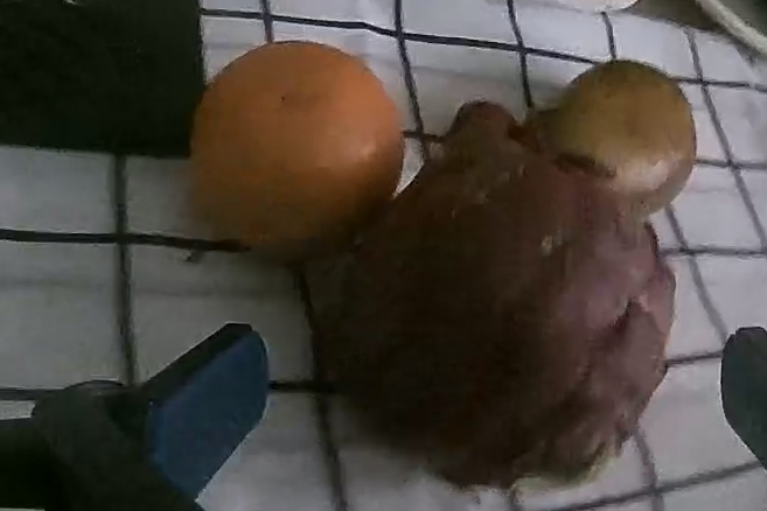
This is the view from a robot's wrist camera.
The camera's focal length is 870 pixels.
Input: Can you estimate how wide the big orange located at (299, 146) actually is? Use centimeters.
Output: Close to 4.9 cm.
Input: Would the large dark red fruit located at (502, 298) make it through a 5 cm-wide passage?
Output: Nope
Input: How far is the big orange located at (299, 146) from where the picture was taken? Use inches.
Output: Its depth is about 7.3 in.
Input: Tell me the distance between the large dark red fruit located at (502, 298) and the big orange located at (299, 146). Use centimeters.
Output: roughly 5.7 cm
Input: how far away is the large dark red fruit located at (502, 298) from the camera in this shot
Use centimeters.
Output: Looks like 16.2 cm.
